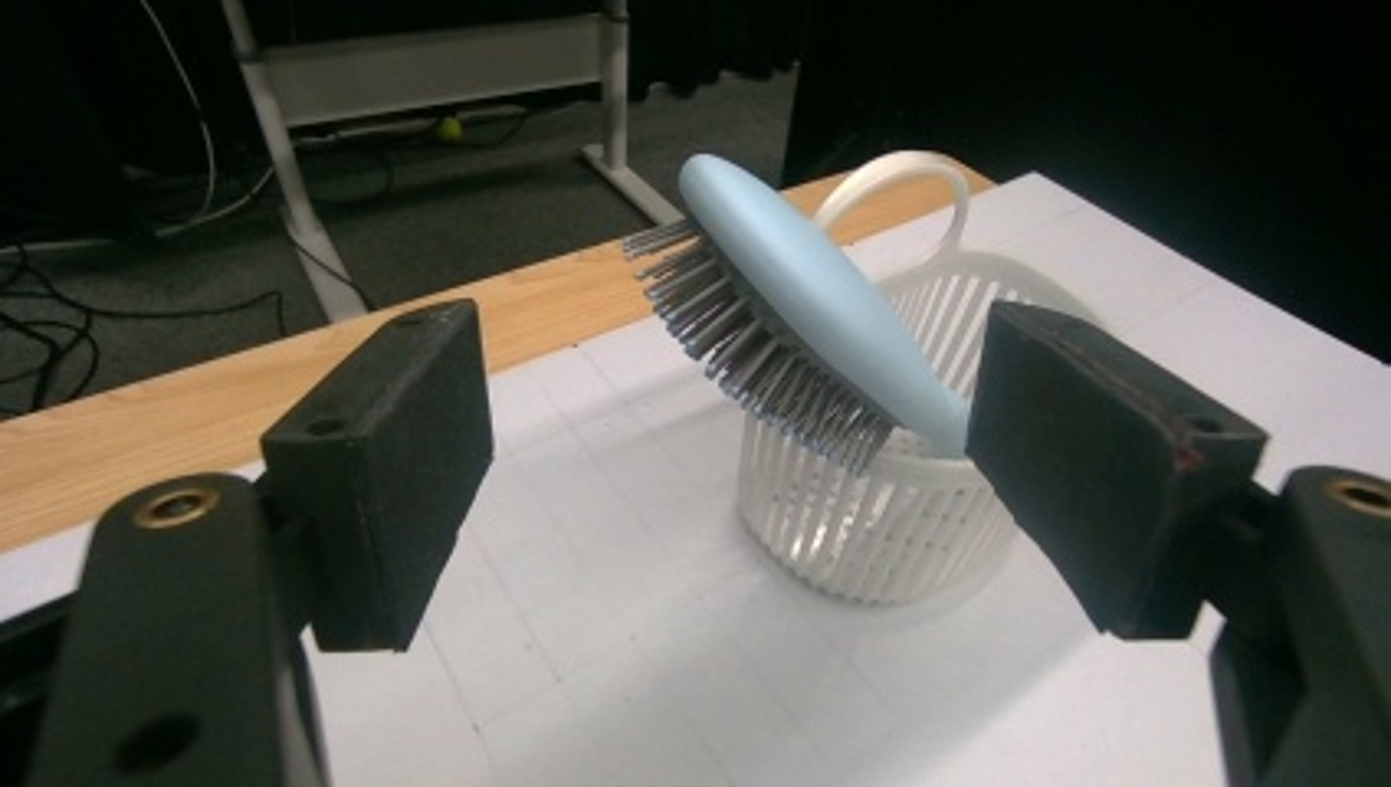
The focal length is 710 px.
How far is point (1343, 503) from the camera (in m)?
0.067
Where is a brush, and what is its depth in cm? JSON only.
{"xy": [805, 296], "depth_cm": 15.1}
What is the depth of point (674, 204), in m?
1.769
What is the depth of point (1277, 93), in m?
0.646
